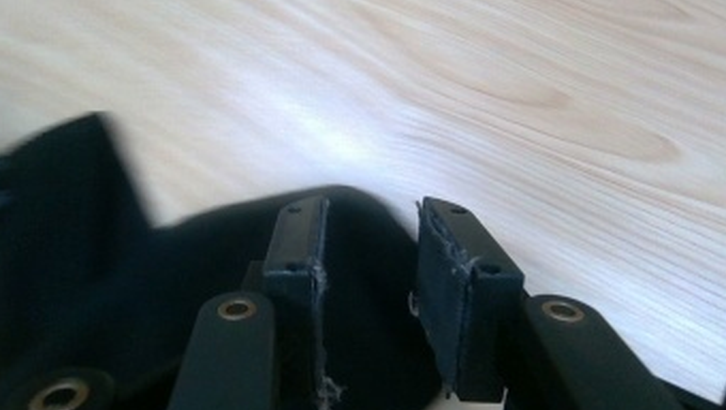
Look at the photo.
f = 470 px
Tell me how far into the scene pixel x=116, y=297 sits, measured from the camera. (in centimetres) Roughly 16.1 cm.
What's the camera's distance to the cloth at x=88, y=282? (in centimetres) It's about 16.5 cm away.
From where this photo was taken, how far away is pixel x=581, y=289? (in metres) Close to 0.161 m.
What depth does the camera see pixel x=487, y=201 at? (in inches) Looks like 6.9 in.
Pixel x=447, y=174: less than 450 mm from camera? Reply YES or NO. YES
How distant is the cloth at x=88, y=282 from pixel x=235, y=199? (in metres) approx 0.063 m
